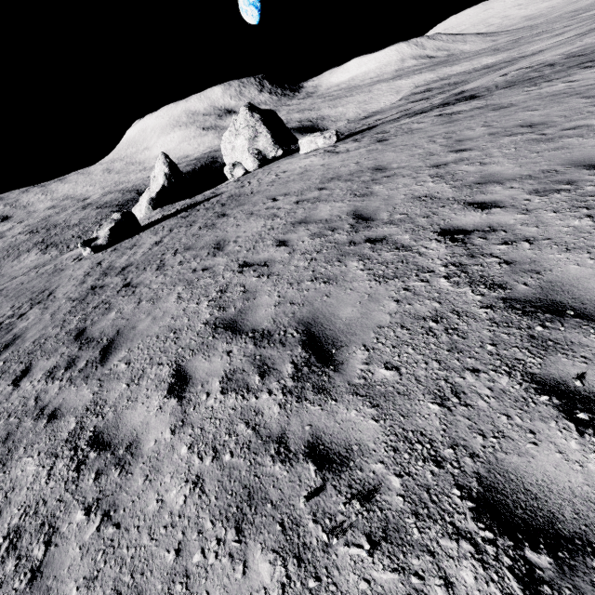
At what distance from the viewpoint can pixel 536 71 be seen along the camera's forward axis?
15359mm

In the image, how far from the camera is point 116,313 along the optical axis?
22.4 ft

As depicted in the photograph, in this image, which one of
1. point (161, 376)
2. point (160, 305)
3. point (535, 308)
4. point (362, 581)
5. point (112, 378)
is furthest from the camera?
point (160, 305)

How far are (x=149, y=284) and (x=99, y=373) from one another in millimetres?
3409

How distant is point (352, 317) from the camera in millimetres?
3965

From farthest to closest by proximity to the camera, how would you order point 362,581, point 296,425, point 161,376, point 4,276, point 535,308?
1. point 4,276
2. point 161,376
3. point 535,308
4. point 296,425
5. point 362,581

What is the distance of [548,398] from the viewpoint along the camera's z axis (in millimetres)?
2375

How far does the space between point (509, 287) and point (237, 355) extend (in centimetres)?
348

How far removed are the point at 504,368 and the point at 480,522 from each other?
4.37 ft

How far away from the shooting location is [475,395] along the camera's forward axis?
8.46ft

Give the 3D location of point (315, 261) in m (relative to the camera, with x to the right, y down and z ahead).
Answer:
(0.35, -0.68, 5.68)

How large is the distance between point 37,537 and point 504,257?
5992 mm

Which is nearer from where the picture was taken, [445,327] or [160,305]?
[445,327]

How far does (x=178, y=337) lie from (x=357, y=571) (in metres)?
4.04

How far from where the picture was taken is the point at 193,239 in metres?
10.4

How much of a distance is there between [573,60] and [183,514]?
22.1 metres

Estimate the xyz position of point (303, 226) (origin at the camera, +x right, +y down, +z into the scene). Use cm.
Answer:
(15, -180, 754)

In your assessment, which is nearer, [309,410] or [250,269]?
[309,410]

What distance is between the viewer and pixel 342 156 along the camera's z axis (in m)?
14.3

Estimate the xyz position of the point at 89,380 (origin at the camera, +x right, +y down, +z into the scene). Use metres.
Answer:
(-3.33, 1.33, 4.77)

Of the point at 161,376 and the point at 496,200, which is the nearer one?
the point at 161,376

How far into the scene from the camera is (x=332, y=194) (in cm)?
905

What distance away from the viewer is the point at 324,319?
162 inches
